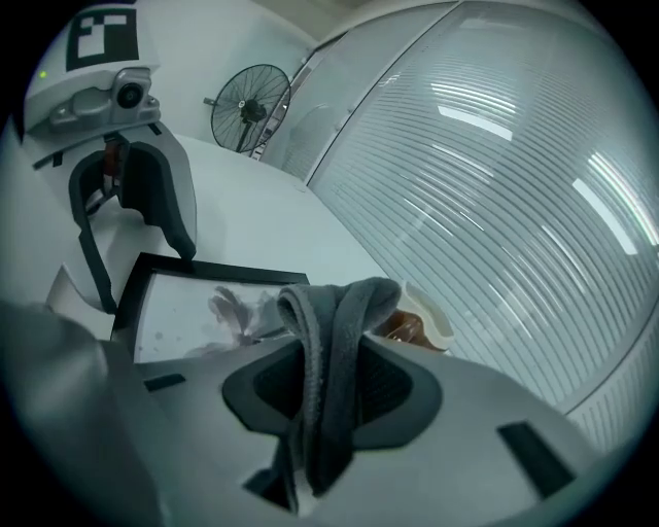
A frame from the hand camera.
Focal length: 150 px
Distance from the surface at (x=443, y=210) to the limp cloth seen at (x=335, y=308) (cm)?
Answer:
Looks like 34.9 centimetres.
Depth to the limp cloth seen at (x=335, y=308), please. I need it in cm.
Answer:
It's 9.5 centimetres away.
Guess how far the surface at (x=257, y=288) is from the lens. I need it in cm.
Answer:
I'd estimate 12.8 centimetres.
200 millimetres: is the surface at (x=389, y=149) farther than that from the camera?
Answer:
Yes.
